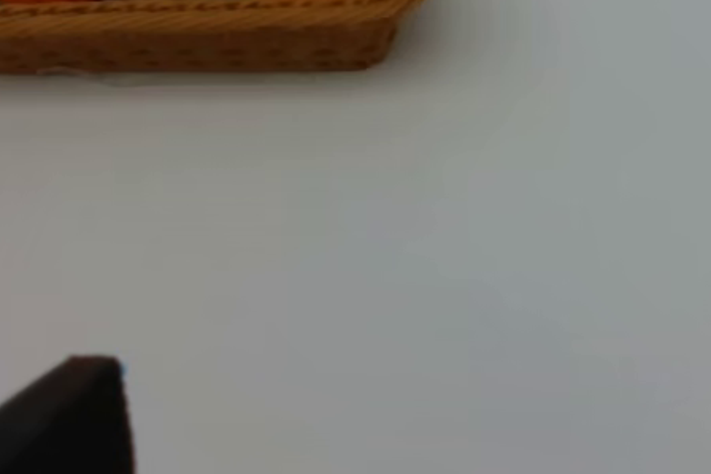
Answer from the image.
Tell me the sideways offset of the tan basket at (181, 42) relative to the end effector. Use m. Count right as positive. -0.157
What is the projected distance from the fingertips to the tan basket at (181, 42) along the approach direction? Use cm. 40.5
